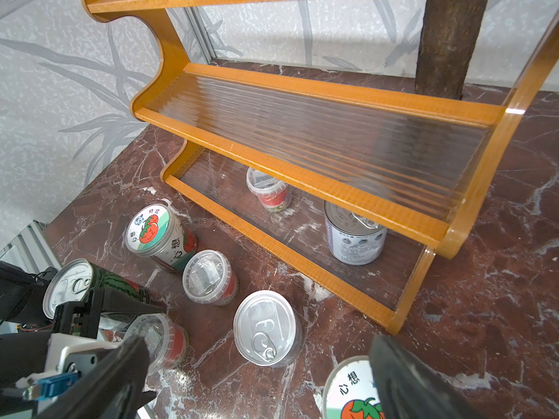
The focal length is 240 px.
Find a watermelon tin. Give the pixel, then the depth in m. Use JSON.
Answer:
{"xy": [75, 287], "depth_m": 0.290}

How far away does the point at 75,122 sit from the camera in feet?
1.913

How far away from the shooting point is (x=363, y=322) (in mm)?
308

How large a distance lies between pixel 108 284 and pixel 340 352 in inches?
12.71

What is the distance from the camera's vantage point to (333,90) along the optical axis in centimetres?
29.8

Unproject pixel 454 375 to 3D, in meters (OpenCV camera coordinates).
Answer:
(0.183, 0.165, 0.267)

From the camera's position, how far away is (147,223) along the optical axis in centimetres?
35.8

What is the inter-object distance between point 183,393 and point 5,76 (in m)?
0.704

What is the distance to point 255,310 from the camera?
0.284 meters

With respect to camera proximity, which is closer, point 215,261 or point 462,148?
point 462,148

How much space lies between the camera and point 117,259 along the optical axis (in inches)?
17.56

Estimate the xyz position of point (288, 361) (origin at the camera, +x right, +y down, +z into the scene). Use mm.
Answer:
(9, 170, 283)

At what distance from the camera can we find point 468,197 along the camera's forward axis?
180 mm

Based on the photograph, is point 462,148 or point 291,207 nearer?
point 462,148

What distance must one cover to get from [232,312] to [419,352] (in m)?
0.238

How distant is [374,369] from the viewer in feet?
0.319

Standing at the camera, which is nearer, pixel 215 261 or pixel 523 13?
pixel 215 261

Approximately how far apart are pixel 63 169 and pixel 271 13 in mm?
681
